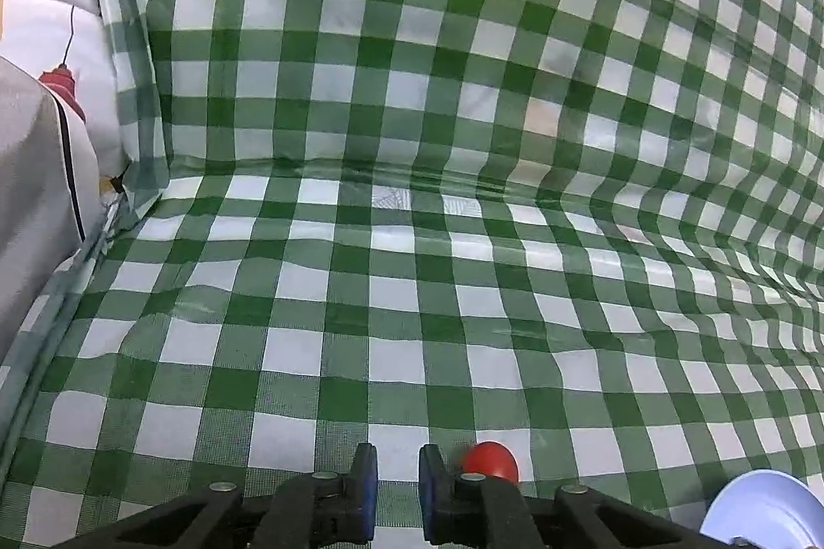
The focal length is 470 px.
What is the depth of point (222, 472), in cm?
21.3
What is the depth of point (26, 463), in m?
0.183
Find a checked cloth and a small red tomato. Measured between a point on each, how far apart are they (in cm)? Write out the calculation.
Checked cloth: at (577, 196), depth ≈ 41.9 cm
Small red tomato: at (491, 459), depth ≈ 22.7 cm
Difference in the image plane ≈ 24.0 cm
Depth difference = 41.9 − 22.7 = 19.2 cm
Distance = √(difference in the image plane² + depth difference²) = √(24.0² + 19.2²) = 30.7 cm
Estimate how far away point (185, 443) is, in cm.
21.8
